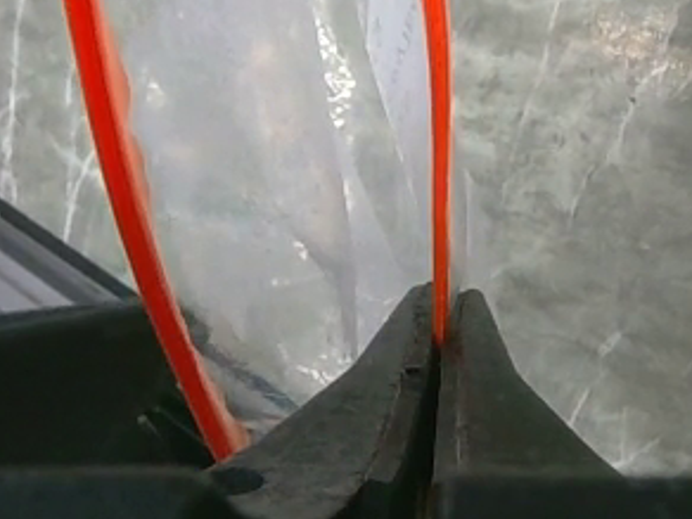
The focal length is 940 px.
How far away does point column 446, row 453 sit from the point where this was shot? 0.085 m.
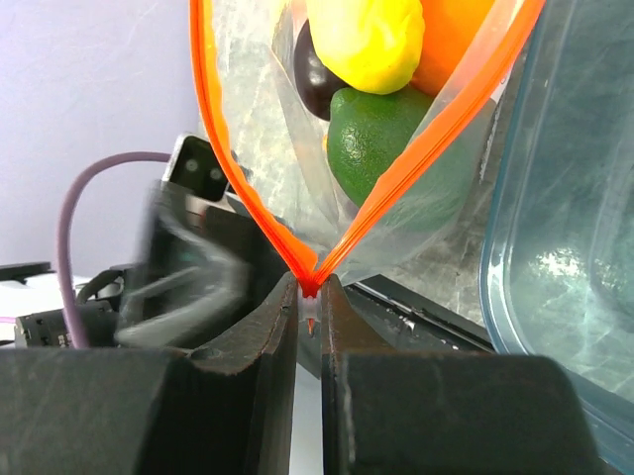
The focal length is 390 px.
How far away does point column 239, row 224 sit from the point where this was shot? 0.228 m.
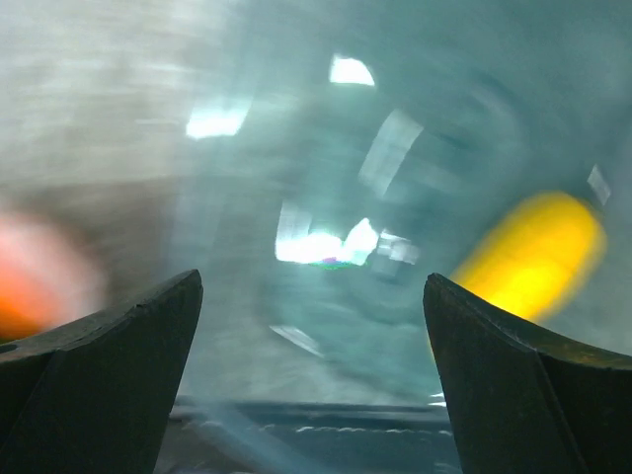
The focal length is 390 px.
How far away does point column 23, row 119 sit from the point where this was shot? 0.314 m.
